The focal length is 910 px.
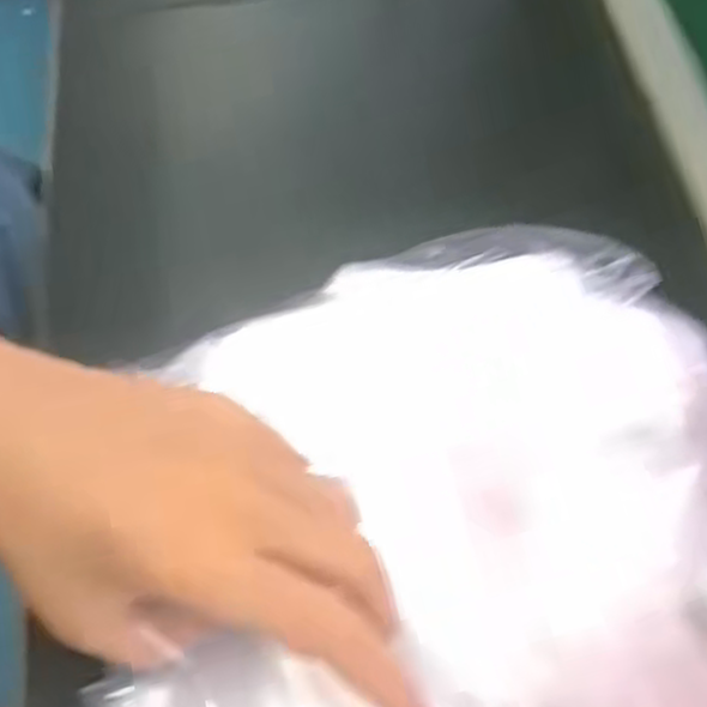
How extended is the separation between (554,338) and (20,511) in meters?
0.215

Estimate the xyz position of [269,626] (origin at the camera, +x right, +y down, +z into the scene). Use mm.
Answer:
(-24, 76, 263)

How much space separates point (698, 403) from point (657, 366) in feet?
0.065

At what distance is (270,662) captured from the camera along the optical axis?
31.1 cm

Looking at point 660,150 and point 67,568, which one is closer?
point 67,568

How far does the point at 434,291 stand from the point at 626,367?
81mm

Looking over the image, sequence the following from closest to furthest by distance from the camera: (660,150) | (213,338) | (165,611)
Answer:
(165,611), (213,338), (660,150)

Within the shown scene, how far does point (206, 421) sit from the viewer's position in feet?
0.938

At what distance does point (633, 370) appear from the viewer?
1.185ft

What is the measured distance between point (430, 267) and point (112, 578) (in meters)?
0.188

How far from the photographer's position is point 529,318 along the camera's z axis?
1.231ft

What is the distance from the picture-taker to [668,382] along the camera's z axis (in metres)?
0.357

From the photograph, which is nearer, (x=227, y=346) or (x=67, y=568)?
(x=67, y=568)

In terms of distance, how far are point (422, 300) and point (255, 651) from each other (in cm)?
15.3

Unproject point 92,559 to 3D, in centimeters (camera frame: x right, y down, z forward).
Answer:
(-7.3, 5.7, 25.9)

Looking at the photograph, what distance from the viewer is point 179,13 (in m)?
0.492

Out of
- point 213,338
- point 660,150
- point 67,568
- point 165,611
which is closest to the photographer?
point 67,568

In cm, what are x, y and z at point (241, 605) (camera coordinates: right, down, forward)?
(-3.1, 7.0, 26.1)

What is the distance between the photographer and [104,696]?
319mm

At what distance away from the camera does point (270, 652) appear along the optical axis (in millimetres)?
309

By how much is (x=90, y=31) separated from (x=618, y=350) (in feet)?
1.100

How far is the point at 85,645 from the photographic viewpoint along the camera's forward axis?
0.287 meters

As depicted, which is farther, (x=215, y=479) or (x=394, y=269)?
(x=394, y=269)
